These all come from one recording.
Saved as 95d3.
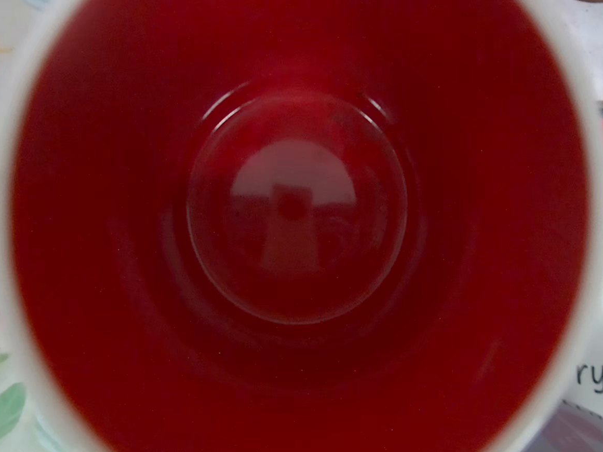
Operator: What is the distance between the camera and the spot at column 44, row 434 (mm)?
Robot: approximately 240 millimetres
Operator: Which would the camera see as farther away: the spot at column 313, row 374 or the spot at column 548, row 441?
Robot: the spot at column 548, row 441
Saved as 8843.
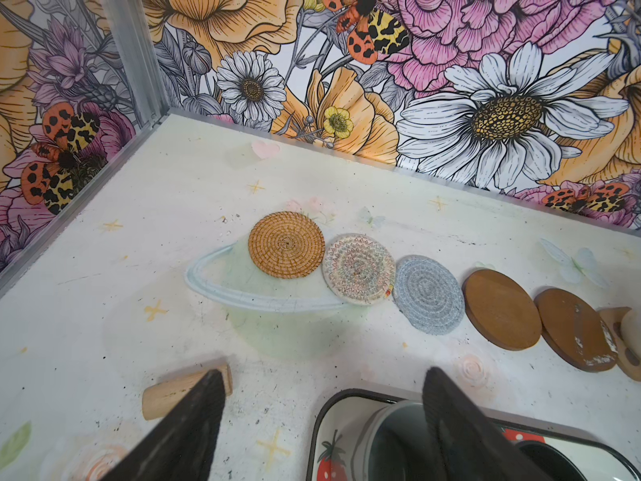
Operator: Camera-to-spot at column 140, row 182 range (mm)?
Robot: approximately 408 millimetres
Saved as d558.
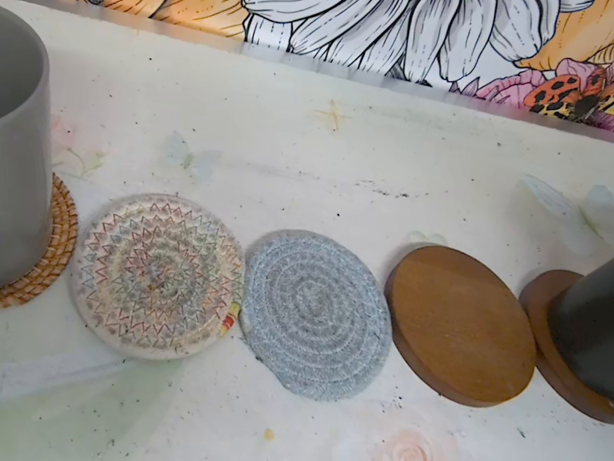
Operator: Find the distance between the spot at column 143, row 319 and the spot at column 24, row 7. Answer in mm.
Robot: approximately 274 millimetres
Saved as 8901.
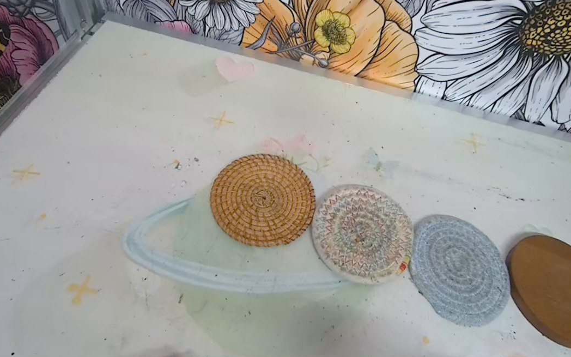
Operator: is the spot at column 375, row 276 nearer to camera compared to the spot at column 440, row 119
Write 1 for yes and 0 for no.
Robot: 1
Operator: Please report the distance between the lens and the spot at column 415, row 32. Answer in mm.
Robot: approximately 485 millimetres
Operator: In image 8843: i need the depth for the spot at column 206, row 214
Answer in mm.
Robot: approximately 397 millimetres
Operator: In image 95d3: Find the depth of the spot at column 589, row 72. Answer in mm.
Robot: approximately 238 millimetres
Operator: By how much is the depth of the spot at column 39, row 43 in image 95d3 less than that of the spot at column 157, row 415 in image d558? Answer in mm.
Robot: 213 millimetres
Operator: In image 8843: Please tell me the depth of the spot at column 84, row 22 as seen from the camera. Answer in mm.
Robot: approximately 375 millimetres
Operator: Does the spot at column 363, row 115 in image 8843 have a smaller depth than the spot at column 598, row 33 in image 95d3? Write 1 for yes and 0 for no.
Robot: 0
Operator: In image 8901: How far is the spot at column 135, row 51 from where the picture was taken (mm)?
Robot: approximately 499 millimetres
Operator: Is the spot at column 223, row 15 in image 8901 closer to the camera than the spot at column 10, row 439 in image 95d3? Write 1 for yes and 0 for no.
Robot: 0
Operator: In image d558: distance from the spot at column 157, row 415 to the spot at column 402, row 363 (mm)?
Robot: approximately 161 millimetres
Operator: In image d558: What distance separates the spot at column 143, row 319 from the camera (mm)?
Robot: approximately 275 millimetres
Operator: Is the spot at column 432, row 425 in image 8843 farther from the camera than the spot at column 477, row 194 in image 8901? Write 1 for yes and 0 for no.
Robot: 0
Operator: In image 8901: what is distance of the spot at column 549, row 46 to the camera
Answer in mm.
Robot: approximately 455 millimetres
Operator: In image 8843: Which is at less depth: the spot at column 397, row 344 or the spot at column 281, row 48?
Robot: the spot at column 397, row 344
